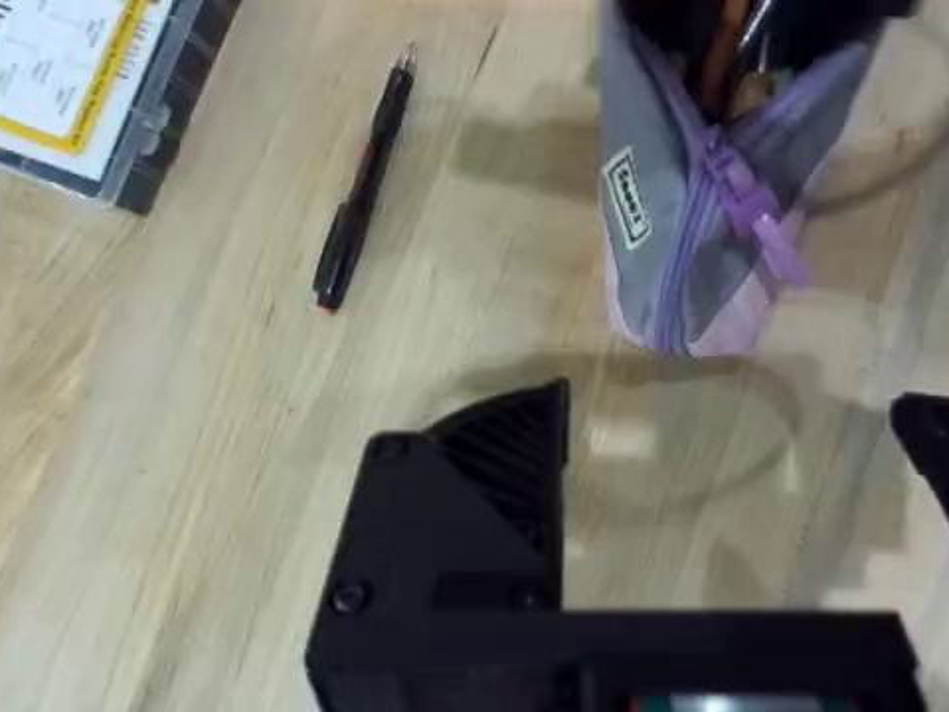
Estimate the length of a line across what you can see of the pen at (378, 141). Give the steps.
True span: about 14.5 cm
Endpoints: (323, 307), (411, 44)
Span in pixels = sqrt((411 - 323)^2 + (307 - 44)^2) = 277 px
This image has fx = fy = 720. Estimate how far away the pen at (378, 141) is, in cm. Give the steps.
Depth = focal length * true span / span in pixels = 720 * 14.5 / 277 = 37.7 cm
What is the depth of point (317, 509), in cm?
35.7
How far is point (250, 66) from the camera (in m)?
0.383
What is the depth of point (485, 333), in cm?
35.8
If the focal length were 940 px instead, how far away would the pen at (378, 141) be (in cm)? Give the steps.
Depth = focal length * true span / span in pixels = 940 * 14.5 / 277 = 49.2 cm
